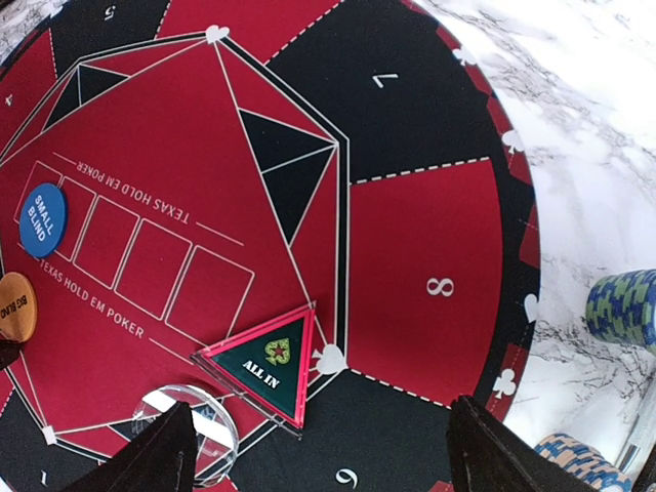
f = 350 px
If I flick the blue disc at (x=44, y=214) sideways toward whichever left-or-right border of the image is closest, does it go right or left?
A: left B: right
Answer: A
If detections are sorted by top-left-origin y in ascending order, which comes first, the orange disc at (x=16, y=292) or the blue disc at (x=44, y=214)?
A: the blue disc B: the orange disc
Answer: A
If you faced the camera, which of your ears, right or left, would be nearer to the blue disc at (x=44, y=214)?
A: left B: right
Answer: B
